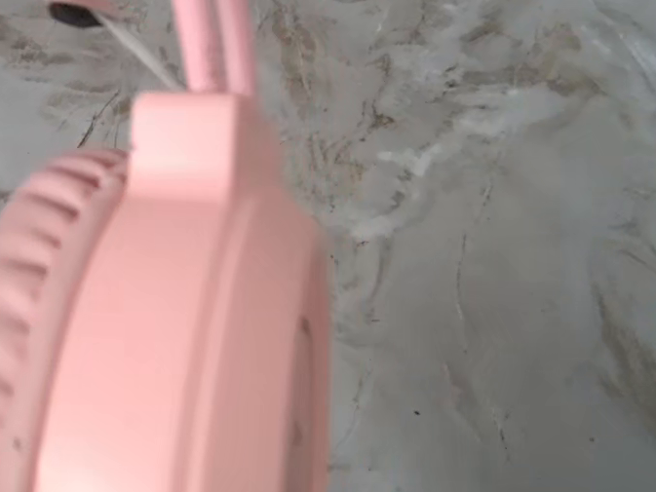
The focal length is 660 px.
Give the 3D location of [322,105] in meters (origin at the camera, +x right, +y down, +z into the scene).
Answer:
(-0.007, -0.073, 0.376)

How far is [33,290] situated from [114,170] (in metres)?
0.022

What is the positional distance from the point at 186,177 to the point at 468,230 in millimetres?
282

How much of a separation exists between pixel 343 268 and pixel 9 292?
0.263m

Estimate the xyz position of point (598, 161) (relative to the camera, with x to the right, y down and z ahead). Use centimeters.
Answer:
(13.1, -4.1, 39.3)

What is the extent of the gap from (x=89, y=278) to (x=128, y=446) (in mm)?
21

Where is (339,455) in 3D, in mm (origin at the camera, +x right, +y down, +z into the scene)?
(2, 87, 305)

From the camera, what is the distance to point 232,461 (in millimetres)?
79

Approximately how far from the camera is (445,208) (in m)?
0.364

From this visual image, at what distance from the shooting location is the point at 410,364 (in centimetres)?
32.8

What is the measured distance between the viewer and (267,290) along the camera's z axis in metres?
0.089

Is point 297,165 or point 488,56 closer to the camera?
point 297,165

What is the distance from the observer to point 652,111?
0.412 metres

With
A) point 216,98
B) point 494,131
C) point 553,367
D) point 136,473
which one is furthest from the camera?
point 494,131

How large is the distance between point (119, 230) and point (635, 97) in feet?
1.256

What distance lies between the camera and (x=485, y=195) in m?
0.372

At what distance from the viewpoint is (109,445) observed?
7.5cm

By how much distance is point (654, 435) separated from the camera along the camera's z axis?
1.113 feet

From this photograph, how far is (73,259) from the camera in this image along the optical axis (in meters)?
0.083

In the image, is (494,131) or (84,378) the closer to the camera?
(84,378)

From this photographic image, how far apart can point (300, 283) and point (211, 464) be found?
0.027m

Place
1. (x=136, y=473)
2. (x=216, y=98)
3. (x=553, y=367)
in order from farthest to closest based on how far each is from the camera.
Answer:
(x=553, y=367), (x=216, y=98), (x=136, y=473)

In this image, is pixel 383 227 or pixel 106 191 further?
pixel 383 227
